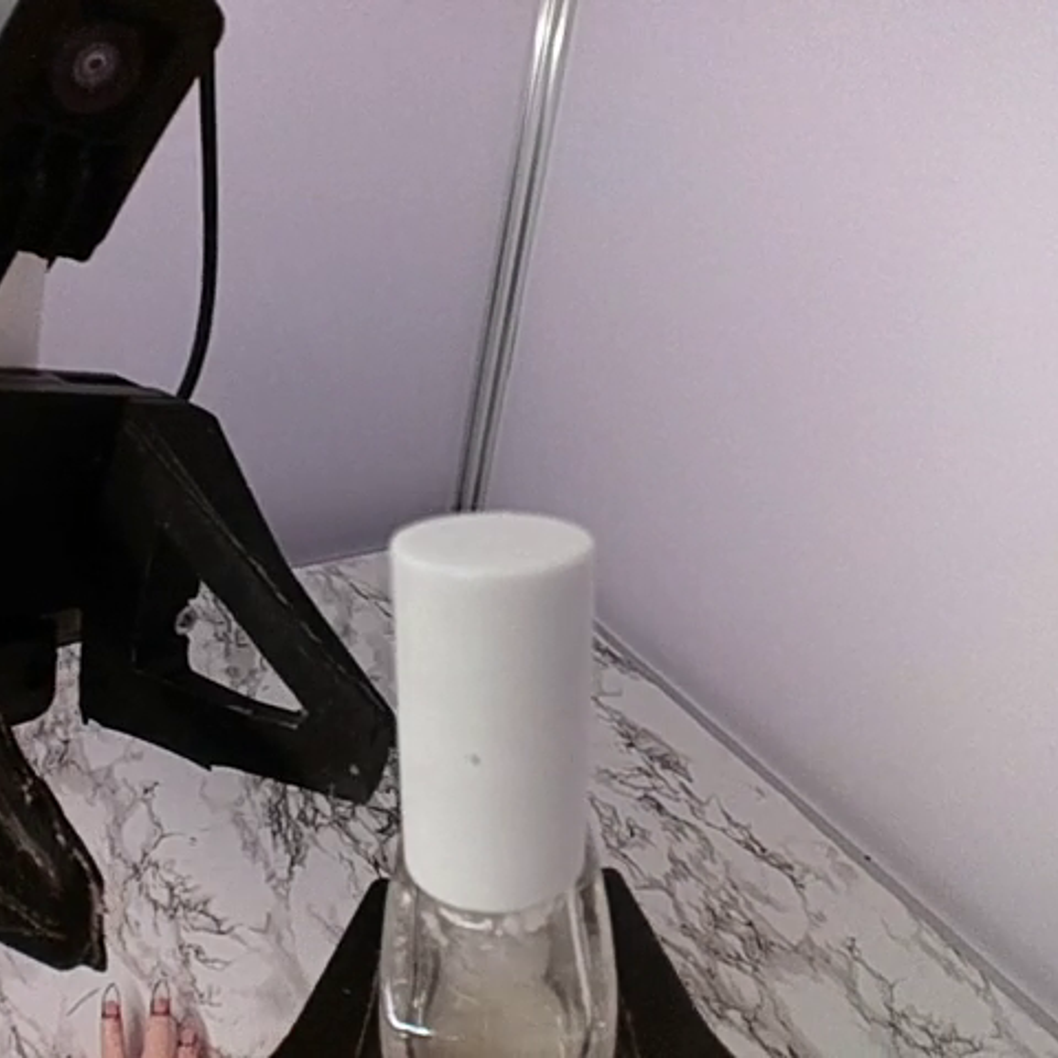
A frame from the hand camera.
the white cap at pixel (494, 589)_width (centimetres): 1.5
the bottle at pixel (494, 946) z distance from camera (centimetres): 5.9
